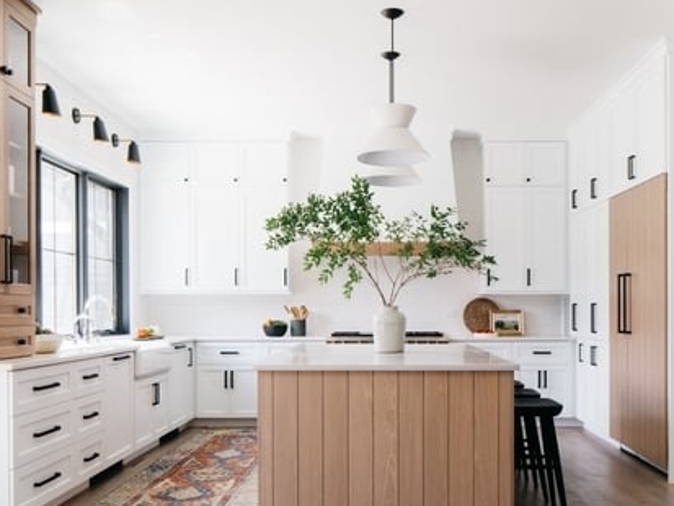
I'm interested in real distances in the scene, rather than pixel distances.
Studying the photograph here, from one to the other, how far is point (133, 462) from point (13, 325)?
1.83 metres

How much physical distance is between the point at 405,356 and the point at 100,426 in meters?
1.94

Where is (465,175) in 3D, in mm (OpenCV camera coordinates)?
(1269, -762, 7141)

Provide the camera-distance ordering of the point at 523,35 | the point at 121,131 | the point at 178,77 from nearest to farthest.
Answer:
the point at 523,35 < the point at 178,77 < the point at 121,131

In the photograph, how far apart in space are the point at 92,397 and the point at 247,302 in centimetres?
291

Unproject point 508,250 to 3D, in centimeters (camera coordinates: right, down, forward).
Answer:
(160, -2, 676)

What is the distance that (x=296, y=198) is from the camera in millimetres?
7143

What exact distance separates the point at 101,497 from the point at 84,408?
1.74 ft

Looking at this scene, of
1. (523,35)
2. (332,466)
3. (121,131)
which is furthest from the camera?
(121,131)

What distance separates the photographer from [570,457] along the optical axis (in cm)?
518

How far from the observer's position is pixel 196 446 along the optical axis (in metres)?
5.71

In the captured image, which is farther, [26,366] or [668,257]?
[668,257]

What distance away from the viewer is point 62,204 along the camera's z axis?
5.60 metres

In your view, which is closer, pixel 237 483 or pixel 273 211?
pixel 237 483

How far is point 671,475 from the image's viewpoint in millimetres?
4423

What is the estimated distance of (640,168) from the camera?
194 inches

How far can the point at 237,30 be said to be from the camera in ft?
14.2

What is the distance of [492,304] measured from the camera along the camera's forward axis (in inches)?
277

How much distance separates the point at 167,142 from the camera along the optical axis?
22.6 ft

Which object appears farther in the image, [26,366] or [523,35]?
[523,35]

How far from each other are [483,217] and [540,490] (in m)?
3.12

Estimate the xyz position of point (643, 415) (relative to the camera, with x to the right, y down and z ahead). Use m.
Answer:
(2.08, 1.10, 4.86)

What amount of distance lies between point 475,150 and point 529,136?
1.89 ft
